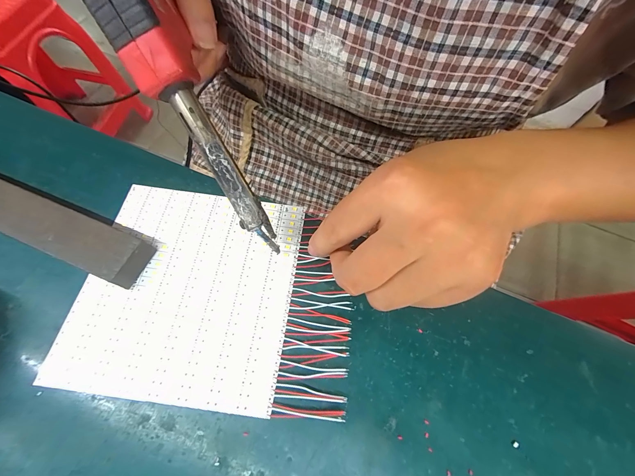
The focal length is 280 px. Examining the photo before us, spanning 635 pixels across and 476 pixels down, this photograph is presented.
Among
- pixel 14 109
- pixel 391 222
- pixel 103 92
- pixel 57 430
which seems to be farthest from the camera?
pixel 103 92

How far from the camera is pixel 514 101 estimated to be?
0.517 ft

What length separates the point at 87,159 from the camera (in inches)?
8.99

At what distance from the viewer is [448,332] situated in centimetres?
18.6

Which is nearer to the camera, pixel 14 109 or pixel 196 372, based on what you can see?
pixel 196 372

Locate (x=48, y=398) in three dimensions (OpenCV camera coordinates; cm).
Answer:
(-15.5, 9.3, 16.0)

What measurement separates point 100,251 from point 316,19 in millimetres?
193

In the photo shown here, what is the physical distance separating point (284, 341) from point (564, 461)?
0.176 m

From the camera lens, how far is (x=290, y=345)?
0.576 feet

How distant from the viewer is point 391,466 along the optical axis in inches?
6.03

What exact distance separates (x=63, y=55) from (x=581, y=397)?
1.892 meters

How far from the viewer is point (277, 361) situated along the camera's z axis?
0.172m

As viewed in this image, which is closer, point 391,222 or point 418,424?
point 391,222

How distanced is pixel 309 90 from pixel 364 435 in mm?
221

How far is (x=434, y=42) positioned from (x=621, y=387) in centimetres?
24.0

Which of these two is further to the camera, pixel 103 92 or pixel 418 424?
pixel 103 92

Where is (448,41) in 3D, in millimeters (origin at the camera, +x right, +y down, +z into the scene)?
(65, -97, 137)

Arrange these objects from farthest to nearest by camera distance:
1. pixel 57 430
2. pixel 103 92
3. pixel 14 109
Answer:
1. pixel 103 92
2. pixel 14 109
3. pixel 57 430

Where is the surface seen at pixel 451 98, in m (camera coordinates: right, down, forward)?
(0.078, -0.081, 0.161)

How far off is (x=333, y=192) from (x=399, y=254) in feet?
0.476

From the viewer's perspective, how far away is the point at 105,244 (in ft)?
0.590

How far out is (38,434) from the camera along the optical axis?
15.3cm

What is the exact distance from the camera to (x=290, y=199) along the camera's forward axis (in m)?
0.281
